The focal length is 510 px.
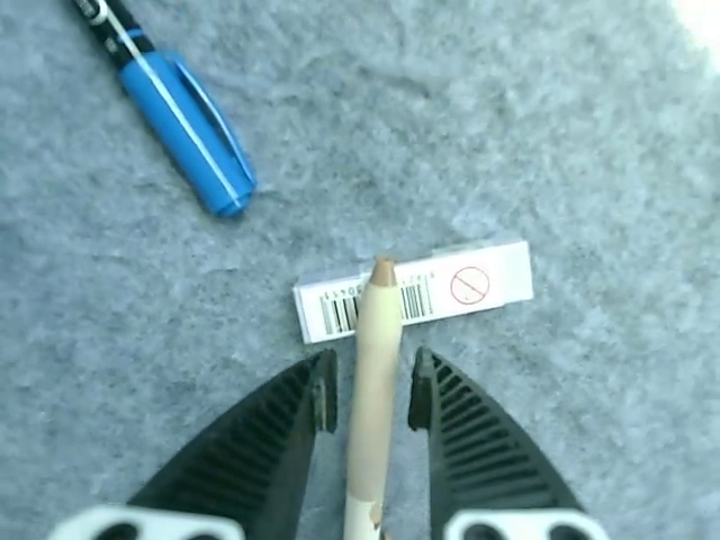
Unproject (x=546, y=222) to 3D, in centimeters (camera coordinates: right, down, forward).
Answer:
(4.8, -1.3, 14.1)

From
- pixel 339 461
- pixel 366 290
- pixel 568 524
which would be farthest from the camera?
pixel 339 461

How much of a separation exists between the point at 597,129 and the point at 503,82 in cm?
2.9

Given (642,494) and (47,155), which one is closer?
(47,155)

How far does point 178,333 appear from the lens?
14.2cm

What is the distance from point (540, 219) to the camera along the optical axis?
140 millimetres

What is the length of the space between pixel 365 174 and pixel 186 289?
0.058 m

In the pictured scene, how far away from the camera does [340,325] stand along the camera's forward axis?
0.422ft

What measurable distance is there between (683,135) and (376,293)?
0.095 meters

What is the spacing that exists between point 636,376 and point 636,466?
1.17 inches

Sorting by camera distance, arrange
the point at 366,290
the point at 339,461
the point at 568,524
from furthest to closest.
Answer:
the point at 339,461 → the point at 366,290 → the point at 568,524

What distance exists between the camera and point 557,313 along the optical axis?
0.479ft

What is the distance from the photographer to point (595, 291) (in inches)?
5.72

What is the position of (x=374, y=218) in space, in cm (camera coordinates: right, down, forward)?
(0.0, -1.4, 13.8)

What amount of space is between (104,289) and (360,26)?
0.319 feet

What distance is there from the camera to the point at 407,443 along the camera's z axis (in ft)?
0.501

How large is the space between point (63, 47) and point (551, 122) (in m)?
0.127

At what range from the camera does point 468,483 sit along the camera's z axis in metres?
0.085

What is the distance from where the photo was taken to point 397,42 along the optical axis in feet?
0.426

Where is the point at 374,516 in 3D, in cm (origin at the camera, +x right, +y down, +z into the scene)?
(0.0, 6.8, 14.1)

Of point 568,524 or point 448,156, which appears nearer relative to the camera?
point 568,524

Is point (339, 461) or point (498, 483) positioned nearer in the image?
point (498, 483)

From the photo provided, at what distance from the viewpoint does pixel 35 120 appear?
13.0 cm
